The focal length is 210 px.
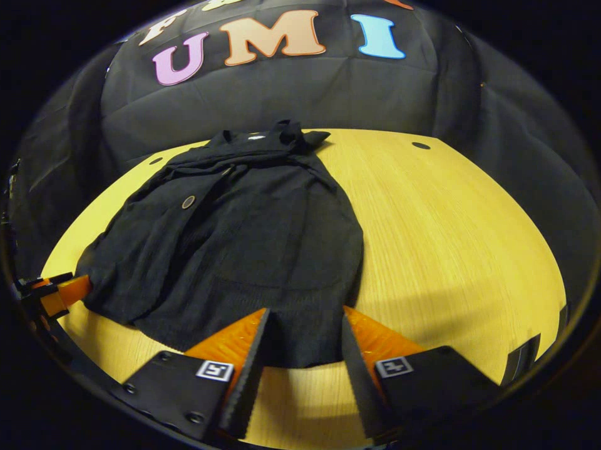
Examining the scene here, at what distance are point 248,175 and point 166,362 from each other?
0.942 feet

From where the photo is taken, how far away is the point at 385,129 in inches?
23.25

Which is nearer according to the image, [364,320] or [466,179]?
[364,320]

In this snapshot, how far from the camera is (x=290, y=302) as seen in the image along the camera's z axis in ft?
0.47

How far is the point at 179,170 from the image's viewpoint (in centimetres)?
32.7

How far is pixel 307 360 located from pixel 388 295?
84mm

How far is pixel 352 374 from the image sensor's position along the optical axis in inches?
3.23

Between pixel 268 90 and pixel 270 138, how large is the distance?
1.208 feet

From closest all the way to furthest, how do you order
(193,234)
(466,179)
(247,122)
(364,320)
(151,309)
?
(364,320) → (151,309) → (193,234) → (466,179) → (247,122)

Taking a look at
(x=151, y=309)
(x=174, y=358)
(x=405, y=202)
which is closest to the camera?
(x=174, y=358)

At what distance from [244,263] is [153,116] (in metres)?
0.91

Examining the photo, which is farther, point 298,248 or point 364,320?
point 298,248

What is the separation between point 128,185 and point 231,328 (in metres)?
0.58

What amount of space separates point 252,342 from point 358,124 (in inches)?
28.05

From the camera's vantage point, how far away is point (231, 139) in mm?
509

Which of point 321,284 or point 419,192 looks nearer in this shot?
point 321,284

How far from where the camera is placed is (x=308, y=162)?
0.31 meters

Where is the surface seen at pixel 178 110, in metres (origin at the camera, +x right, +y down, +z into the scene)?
(-0.467, -0.525, 0.582)

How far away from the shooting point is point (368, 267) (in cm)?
17.0

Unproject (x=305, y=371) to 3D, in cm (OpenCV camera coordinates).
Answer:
(0.4, 10.9, 10.3)

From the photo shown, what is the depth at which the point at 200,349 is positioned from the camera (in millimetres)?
78

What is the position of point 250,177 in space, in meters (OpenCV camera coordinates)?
(-0.073, -0.080, 0.291)

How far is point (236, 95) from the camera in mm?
554
